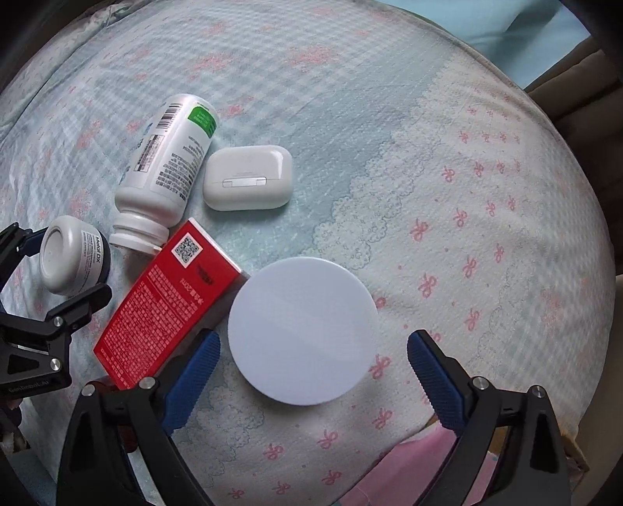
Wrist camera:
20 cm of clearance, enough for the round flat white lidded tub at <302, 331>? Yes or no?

yes

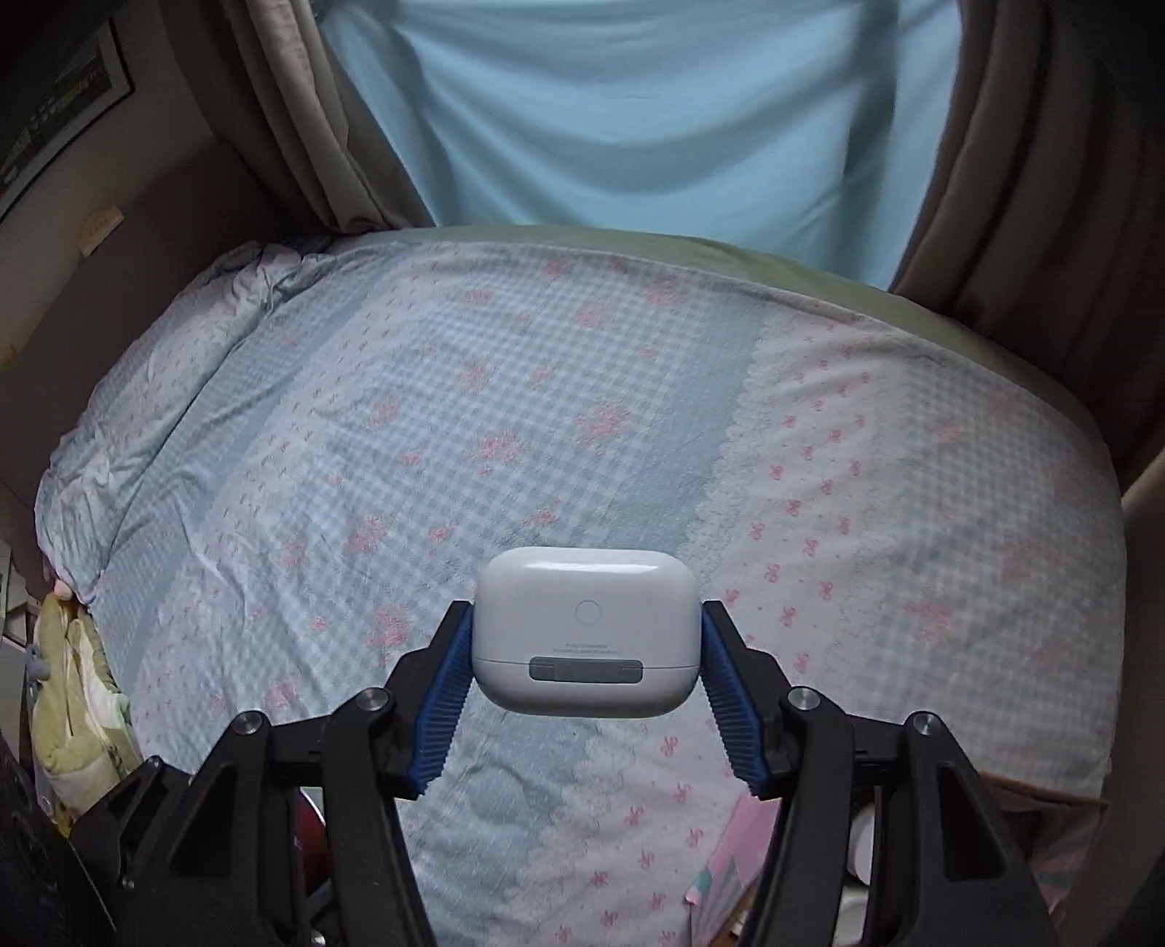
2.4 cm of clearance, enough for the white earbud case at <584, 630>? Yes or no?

no

